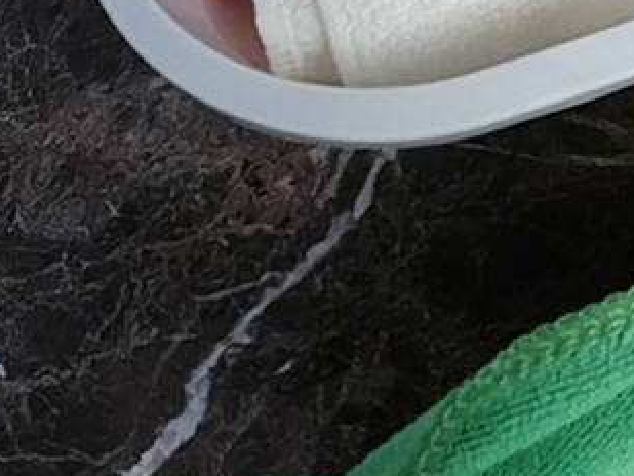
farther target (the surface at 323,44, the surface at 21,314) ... the surface at 21,314
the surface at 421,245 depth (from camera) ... 18 centimeters
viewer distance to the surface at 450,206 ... 18 centimeters
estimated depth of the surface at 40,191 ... 21 centimeters
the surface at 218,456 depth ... 19 centimeters
